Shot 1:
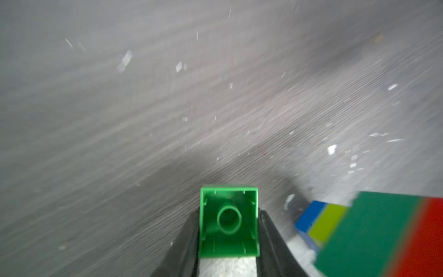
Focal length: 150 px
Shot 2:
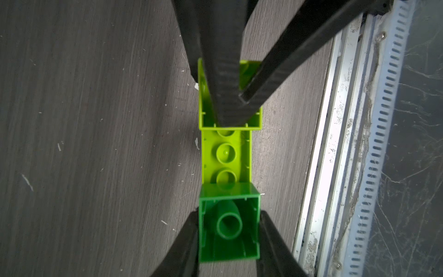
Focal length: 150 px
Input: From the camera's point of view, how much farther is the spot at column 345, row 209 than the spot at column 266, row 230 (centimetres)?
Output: Roughly 17.8 centimeters.
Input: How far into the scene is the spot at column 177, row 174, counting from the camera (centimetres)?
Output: Roughly 21.3 centimeters.
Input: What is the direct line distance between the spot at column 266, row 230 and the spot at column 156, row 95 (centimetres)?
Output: Roughly 19.6 centimeters.
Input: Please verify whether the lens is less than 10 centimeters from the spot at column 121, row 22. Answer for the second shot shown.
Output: No.
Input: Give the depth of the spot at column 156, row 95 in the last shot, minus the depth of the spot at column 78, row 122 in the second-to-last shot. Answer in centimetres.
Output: 6.7 centimeters.
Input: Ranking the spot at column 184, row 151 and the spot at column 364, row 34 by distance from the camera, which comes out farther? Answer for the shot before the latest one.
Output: The spot at column 364, row 34.
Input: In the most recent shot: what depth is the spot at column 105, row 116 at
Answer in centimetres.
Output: Roughly 19.8 centimeters.
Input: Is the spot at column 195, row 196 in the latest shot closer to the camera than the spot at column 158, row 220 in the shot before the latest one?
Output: No.
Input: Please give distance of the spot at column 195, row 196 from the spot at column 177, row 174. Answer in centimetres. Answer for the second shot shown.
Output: Roughly 3.7 centimeters.
